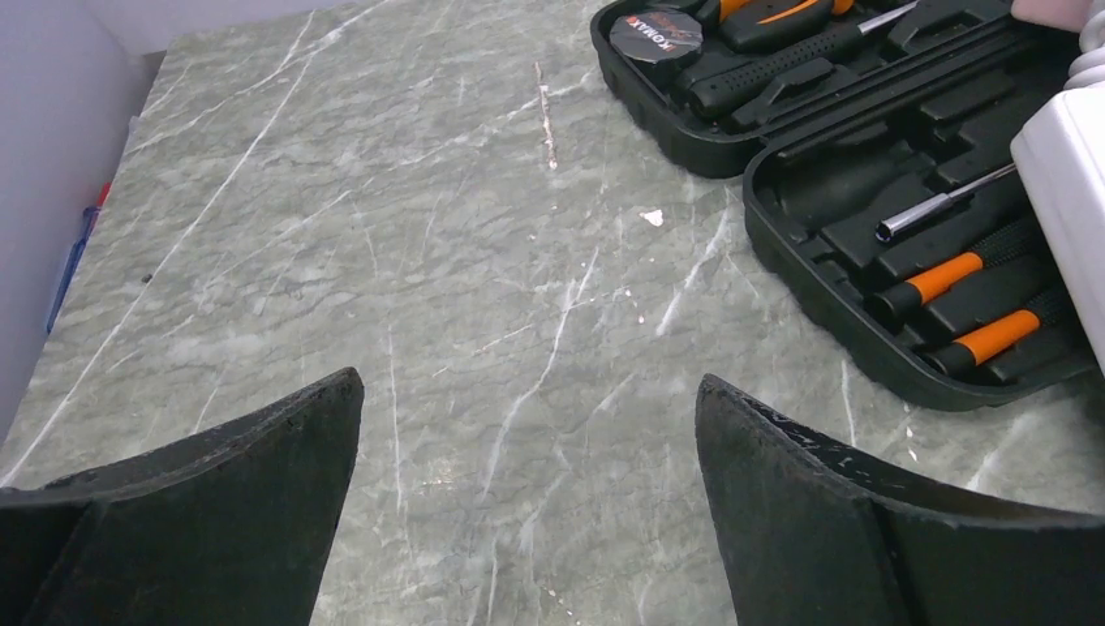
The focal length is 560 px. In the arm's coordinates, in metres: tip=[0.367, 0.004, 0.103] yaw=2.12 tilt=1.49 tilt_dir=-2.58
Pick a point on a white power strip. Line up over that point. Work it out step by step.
White power strip: pixel (1057, 146)
Where the gripper would land: (563, 489)
Error right in the picture: about 0.189 m
Error up in the picture: about 0.098 m
Picture right, in the arm's axes = (cos(yaw), sin(yaw)) = (cos(2.12), sin(2.12)) = (-0.522, 0.853)
Picture up, in the arm's axes = (-sin(yaw), cos(yaw)) = (-0.853, -0.522)
Move = error right * picture right + error up * picture up = 0.189 * (-0.522, 0.853) + 0.098 * (-0.853, -0.522) = (-0.182, 0.110) m
New position = tip + move = (0.367, 0.004) + (-0.182, 0.110) = (0.185, 0.114) m
Distance to move = sqrt((-0.182)^2 + 0.110^2) = 0.213 m
Lined up before the move (within 0.02 m)? 0.213 >= 0.02, so no
